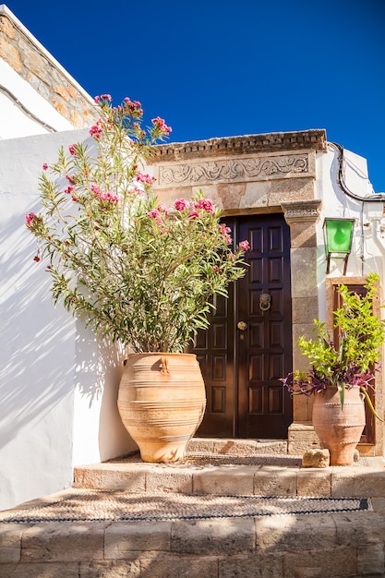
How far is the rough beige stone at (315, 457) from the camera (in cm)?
411.3
